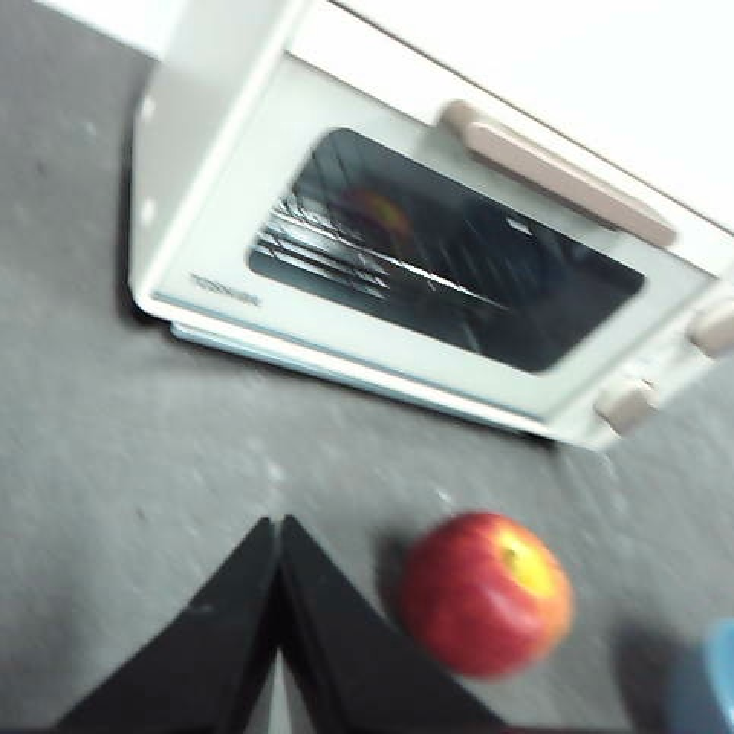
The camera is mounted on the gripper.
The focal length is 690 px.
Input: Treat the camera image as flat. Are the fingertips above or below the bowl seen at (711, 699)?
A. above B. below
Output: A.
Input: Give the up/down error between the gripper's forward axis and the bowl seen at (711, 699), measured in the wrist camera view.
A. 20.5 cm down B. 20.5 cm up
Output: A.
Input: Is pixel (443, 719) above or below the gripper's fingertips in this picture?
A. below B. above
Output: A.
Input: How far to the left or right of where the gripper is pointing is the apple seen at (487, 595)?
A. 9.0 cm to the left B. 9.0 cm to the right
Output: B.
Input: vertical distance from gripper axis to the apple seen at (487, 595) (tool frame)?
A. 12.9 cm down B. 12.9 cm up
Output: A.
